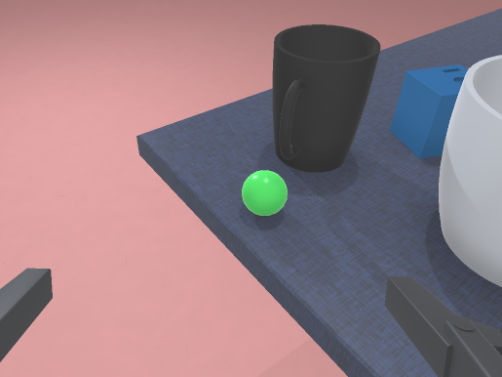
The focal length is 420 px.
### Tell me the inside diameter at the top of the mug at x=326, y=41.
around 0.086 m

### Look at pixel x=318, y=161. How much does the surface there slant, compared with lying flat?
around 82 degrees

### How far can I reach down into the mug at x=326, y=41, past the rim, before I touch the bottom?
around 0.114 m

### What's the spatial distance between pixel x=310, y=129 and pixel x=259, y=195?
around 0.086 m

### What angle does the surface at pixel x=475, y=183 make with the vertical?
around 5 degrees

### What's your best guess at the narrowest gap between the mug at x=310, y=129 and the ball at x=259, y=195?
around 0.022 m

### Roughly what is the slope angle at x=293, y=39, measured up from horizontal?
around 89 degrees

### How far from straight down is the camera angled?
around 50 degrees

